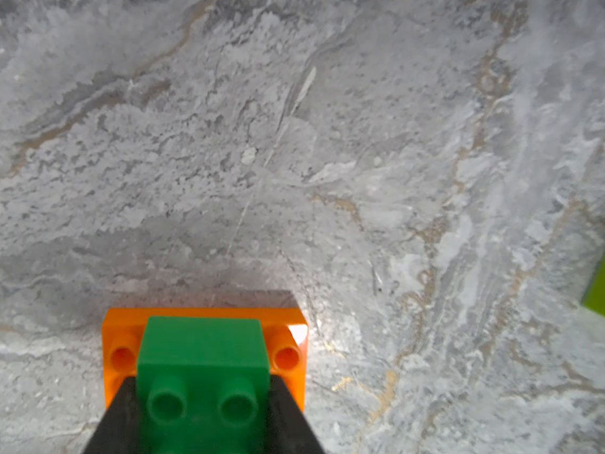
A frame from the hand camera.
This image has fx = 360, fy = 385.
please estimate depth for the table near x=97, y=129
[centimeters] 9.3 centimeters
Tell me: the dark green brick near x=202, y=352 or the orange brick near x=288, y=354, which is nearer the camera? the dark green brick
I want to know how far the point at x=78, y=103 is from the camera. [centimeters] 8.9 centimeters
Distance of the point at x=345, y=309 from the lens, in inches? 5.1 inches
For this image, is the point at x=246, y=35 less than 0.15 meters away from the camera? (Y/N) Y
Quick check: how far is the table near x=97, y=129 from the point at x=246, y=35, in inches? 2.0 inches
